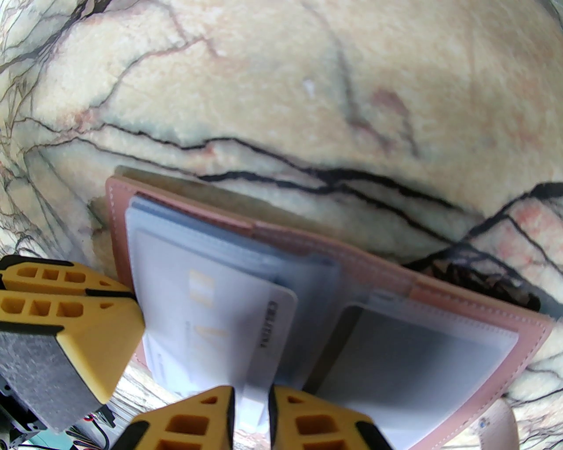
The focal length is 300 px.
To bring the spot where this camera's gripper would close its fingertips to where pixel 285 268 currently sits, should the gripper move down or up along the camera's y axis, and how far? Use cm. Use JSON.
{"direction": "up", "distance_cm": 3.9}

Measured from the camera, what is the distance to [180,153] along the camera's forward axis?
0.084 m

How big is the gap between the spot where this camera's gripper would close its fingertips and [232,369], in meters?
0.011

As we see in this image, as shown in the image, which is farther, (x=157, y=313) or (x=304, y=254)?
(x=157, y=313)

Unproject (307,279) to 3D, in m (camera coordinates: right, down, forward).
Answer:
(0.013, 0.013, 0.072)

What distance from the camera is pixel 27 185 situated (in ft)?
0.441

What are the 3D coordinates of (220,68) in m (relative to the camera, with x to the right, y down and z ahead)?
(-0.009, -0.042, 0.070)

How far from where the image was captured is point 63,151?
108 mm

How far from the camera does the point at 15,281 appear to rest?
0.085 metres

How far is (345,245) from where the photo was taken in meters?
0.070

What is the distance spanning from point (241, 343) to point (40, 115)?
0.463 feet

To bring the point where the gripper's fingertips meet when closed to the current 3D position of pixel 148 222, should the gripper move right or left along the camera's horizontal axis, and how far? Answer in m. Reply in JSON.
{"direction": "left", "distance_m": 0.034}

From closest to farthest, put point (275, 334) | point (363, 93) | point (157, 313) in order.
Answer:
point (363, 93) → point (275, 334) → point (157, 313)

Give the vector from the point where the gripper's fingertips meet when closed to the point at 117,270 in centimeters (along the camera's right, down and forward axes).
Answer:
(-5.9, -3.1, 2.3)

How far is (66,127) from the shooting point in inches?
4.03

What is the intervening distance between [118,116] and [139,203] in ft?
0.108

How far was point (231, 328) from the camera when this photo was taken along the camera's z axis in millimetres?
86

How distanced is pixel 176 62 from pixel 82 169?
6.3cm

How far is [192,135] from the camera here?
8.0cm

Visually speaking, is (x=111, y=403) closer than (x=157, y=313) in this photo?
No

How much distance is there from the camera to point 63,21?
0.275 feet

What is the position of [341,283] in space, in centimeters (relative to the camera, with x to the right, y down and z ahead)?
(2.1, 1.4, 6.9)

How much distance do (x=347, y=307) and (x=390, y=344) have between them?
0.017 m

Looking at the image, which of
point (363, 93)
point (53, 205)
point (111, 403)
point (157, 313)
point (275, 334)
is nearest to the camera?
point (363, 93)

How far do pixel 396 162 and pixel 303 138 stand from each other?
2.3 cm

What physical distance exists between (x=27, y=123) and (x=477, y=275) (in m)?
0.206

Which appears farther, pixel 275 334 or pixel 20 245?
pixel 20 245
